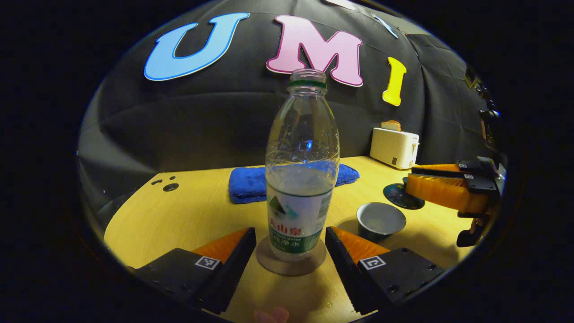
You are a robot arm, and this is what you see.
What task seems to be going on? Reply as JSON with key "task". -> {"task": "grasping or placing a plastic bottle with the gripper"}
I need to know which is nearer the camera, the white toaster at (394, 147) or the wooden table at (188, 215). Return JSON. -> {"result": "wooden table"}
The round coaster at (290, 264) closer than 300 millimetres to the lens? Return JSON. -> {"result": true}
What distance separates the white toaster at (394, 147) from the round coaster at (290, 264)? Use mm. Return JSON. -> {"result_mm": 534}
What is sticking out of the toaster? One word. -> Bread
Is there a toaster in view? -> Yes, a white one.
